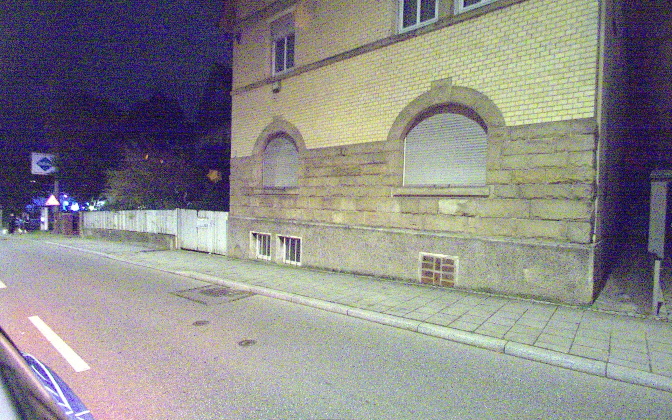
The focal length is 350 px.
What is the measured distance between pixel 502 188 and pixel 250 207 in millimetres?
6921

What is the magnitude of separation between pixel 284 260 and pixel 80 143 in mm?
25858

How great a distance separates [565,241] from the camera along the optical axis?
16.8 feet

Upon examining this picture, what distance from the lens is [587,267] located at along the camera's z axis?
4.91m

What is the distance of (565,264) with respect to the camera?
5071 mm

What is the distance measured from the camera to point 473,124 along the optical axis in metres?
6.28

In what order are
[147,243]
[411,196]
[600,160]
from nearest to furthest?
[600,160] < [411,196] < [147,243]

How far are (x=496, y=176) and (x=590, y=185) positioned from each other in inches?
49.5

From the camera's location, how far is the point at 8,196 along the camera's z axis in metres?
39.3

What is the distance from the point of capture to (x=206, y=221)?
12.0 m

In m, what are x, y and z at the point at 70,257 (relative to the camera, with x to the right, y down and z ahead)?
(-9.45, 1.71, 12.67)

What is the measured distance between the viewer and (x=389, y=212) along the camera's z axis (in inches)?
282

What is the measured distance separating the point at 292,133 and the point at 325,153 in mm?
1321

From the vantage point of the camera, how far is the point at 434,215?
6.44 meters

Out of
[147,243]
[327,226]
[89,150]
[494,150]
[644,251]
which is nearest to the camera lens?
[494,150]

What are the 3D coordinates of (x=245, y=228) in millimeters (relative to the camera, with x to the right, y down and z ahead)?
(-2514, 549, 10321)

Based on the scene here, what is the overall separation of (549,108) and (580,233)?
6.14 feet

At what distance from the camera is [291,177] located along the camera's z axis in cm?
934

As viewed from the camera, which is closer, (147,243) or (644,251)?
(644,251)

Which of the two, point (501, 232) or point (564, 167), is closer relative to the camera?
point (564, 167)

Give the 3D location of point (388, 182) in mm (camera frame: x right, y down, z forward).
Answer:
(1181, -527, 7119)

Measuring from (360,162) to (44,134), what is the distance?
2969 cm

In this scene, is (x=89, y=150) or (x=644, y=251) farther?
(x=89, y=150)
